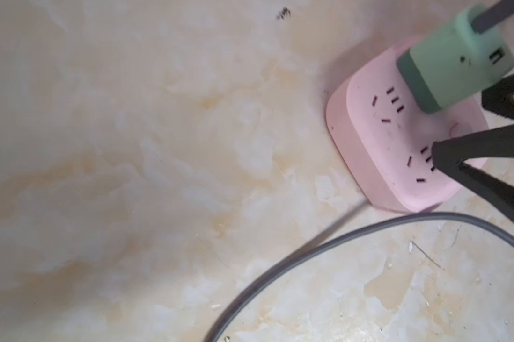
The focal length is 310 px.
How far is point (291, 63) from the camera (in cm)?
21.5
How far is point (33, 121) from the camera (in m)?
0.168
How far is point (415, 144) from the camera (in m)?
0.200
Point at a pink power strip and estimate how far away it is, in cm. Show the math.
Position in the image: (383, 131)
Edges: (365, 65), (452, 196)
Size in pixels = sqrt((452 - 365)^2 + (196 - 65)^2) = 157 px
Real size ≈ 9.7 cm
Distance from the camera = focal length * real size / size in pixels = 310 * 9.7 / 157 = 19.2 cm
